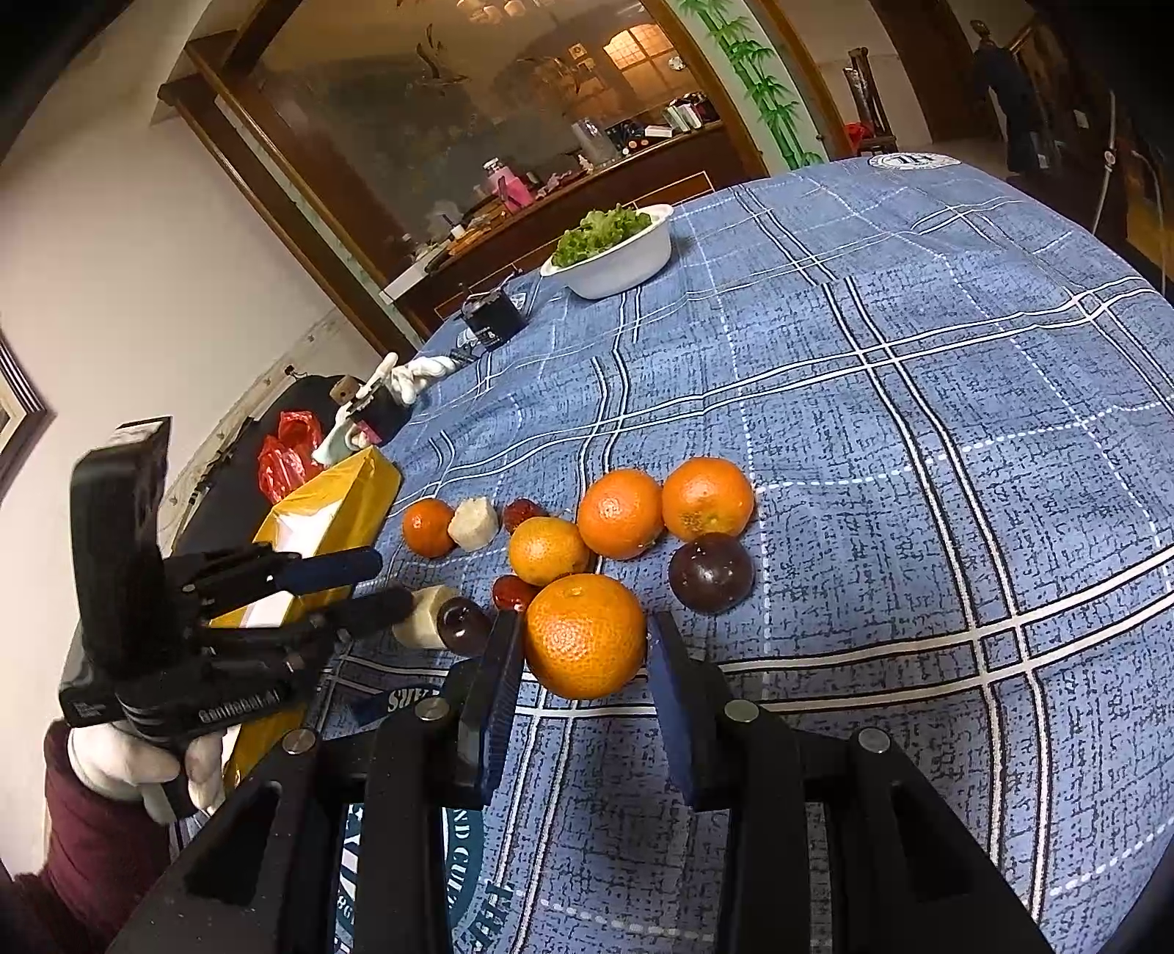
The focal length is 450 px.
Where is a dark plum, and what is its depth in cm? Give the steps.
Location: (710, 573)
Opposite edges: (674, 593), (749, 555)
Apparent size = sqrt((749 - 674)^2 + (593 - 555)^2) = 84 px
Physical size: about 2.8 cm
Depth = focal length * physical size / apparent size = 450 * 2.8 / 84 = 15.0 cm
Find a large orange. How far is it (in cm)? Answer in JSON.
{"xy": [585, 635], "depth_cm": 11.1}
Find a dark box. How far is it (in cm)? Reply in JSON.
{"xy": [496, 320], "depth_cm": 46.3}
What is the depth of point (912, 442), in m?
0.14
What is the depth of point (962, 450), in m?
0.12
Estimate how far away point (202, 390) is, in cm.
115.9
